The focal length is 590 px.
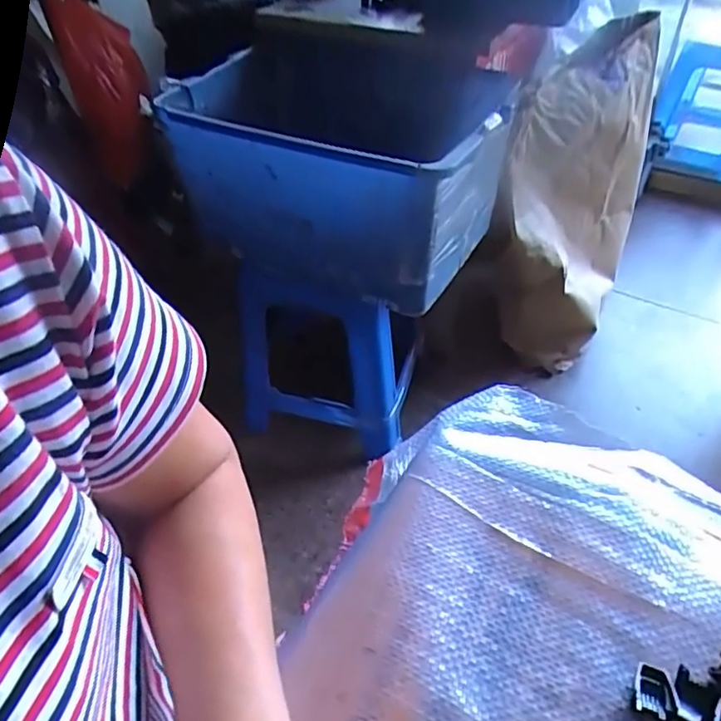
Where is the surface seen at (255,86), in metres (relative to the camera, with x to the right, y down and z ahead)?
(-0.214, -0.556, 1.190)

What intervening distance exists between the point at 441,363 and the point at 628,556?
1.34m

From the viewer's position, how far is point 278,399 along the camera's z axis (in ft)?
4.13

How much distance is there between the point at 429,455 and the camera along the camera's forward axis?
0.39 m

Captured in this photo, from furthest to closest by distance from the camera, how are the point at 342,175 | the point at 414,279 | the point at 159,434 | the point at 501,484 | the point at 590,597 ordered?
the point at 414,279
the point at 342,175
the point at 501,484
the point at 590,597
the point at 159,434

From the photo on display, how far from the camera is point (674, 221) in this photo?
202.5 centimetres

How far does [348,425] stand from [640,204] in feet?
4.74

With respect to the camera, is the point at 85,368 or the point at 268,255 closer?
the point at 85,368

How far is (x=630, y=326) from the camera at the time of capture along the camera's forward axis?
5.011 feet

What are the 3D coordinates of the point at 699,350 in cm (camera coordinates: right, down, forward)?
(84.2, -2.4, 145.3)

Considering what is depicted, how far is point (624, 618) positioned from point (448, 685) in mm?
101

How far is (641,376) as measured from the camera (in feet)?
4.71

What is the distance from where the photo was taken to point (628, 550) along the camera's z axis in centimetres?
33.3

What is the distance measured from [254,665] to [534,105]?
3.673 ft

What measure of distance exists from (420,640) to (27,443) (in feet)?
0.70

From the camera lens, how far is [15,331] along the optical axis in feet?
0.61

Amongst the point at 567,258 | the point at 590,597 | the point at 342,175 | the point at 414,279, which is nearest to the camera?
the point at 590,597

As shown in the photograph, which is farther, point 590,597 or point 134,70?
point 134,70

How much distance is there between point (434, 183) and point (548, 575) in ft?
1.74

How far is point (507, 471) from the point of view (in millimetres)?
375

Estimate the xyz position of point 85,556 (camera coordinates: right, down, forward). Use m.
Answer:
(-0.098, 0.070, 0.209)

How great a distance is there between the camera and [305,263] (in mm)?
995

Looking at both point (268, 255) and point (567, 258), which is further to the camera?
point (567, 258)
